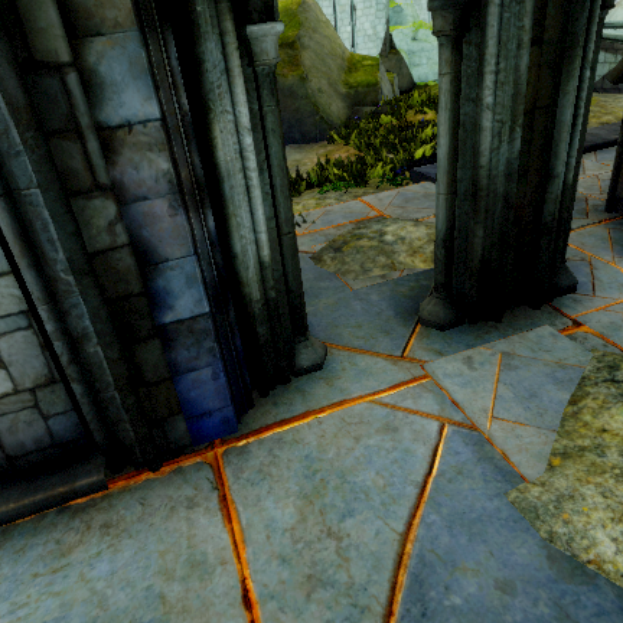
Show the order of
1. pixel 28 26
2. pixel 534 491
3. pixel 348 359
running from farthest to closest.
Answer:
pixel 348 359, pixel 534 491, pixel 28 26

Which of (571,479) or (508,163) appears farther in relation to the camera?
(508,163)

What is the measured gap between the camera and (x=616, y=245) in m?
4.46

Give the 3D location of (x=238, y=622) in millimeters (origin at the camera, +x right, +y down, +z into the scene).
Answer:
(-314, 1290, 2079)

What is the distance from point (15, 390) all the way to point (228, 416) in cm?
116

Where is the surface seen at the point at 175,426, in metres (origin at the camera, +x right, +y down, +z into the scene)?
(-0.79, 0.64, 2.69)

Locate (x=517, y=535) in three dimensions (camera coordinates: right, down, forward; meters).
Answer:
(0.93, 1.00, 2.29)

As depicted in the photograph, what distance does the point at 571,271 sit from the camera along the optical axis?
3922mm

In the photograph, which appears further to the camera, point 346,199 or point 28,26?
point 346,199

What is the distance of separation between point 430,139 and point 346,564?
7881 mm

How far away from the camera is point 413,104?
10686 millimetres

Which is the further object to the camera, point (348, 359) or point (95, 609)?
point (348, 359)

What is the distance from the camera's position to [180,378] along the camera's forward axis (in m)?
2.59

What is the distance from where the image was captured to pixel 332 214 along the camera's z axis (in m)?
5.81

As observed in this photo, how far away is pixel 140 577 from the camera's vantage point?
7.41 feet

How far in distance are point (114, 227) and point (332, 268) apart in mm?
2759

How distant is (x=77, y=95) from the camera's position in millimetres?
1700

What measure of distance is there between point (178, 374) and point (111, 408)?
15.2 inches

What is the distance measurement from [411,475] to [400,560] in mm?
453

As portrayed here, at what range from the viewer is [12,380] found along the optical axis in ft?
7.64

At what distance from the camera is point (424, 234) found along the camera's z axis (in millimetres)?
4753

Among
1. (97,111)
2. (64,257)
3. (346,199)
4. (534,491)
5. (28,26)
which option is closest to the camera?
(28,26)

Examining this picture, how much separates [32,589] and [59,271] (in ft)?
4.93
